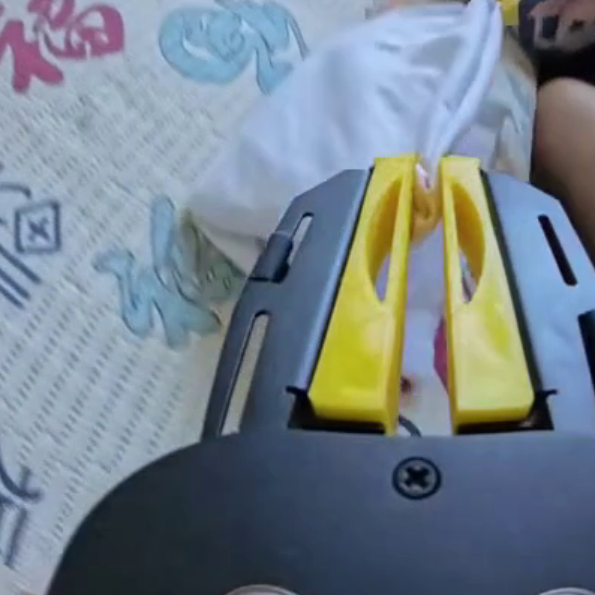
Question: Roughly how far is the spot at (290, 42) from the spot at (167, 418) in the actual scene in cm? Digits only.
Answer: 26

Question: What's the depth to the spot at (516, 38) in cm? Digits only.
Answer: 45

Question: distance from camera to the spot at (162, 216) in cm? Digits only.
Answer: 21

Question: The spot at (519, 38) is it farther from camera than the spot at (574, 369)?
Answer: yes

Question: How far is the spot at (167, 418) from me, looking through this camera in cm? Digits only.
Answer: 18

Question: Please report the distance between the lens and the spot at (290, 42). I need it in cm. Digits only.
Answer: 28

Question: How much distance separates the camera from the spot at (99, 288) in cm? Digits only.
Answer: 19

